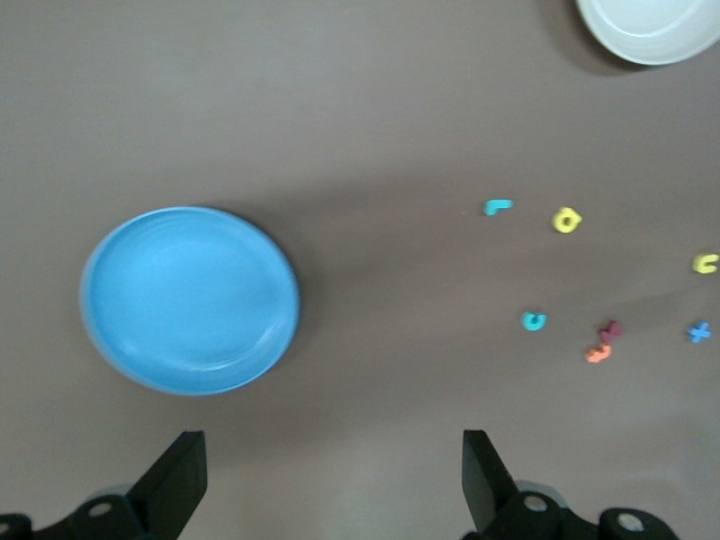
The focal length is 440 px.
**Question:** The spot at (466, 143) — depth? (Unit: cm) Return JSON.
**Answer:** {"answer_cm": 44.1}

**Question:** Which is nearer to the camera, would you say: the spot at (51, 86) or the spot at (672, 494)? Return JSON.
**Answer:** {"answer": "spot at (51, 86)"}

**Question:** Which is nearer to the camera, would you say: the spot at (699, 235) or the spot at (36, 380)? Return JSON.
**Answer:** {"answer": "spot at (36, 380)"}

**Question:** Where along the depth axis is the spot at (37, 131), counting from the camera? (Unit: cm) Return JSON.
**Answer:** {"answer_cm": 37.7}

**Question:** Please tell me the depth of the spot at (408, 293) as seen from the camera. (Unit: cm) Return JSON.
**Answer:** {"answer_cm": 48.3}

